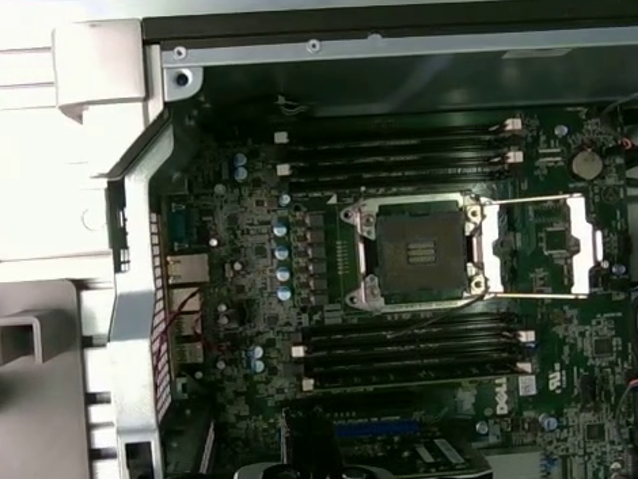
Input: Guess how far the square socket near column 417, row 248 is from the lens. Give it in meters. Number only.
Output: 0.36
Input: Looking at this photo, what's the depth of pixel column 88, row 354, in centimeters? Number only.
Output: 36
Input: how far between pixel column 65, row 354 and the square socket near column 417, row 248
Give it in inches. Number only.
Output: 10
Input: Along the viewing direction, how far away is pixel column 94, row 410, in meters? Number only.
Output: 0.36
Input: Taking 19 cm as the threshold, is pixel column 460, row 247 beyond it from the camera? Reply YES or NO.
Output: YES
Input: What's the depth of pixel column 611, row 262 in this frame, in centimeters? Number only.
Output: 38
